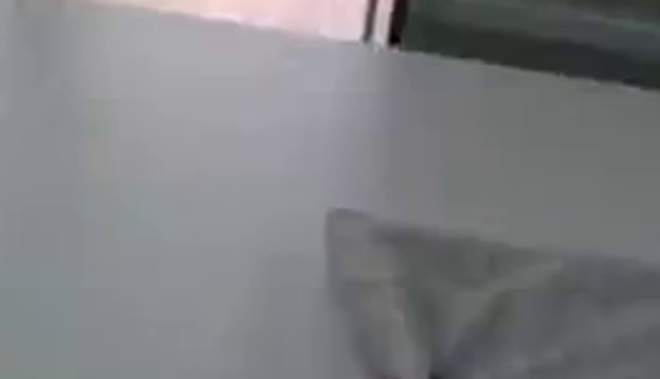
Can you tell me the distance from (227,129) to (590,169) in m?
0.19

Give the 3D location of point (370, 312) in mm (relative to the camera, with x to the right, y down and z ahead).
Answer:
(13, 40, 269)

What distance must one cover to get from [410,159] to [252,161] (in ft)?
0.26

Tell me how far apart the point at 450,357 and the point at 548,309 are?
0.06 m

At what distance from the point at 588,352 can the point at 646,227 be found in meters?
0.13

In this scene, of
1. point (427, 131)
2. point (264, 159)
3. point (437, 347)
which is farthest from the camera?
point (427, 131)

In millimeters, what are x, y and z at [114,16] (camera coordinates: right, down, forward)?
(-141, -114, 551)

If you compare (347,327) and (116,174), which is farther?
(116,174)

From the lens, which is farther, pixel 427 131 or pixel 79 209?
pixel 427 131

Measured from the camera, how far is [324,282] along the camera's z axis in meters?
0.30

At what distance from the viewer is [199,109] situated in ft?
1.39

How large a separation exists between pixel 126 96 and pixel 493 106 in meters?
0.21

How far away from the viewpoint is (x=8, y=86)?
414 mm

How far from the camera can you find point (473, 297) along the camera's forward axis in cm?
28.3

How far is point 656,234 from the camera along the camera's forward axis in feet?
1.22

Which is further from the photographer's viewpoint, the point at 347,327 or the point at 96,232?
the point at 96,232

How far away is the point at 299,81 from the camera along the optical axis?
0.49 m

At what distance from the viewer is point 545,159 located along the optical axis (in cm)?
43.4

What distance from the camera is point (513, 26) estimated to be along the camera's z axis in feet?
3.57

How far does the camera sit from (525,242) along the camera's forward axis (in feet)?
1.13

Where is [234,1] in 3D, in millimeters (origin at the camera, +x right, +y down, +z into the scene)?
(-193, -384, 1705)

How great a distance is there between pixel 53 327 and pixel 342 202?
5.50 inches

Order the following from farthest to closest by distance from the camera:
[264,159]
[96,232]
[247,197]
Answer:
[264,159]
[247,197]
[96,232]
